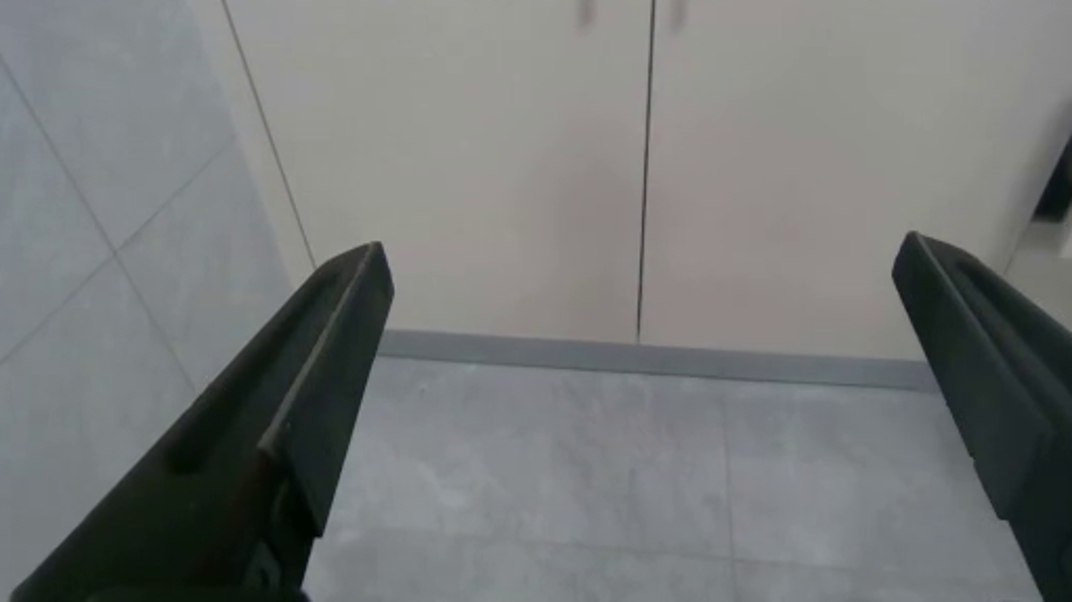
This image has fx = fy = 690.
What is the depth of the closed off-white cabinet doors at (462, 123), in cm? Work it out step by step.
Physical span ≈ 38.0 cm
Opposite edges: (269, 123), (645, 123)
Span in the image = 645 - 269 = 376 px
Depth = focal length × physical span / span in the image = 690 × 38.0 / 376 = 69.7 cm
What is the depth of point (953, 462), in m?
0.853
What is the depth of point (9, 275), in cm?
46.6
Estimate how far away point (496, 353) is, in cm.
96.2
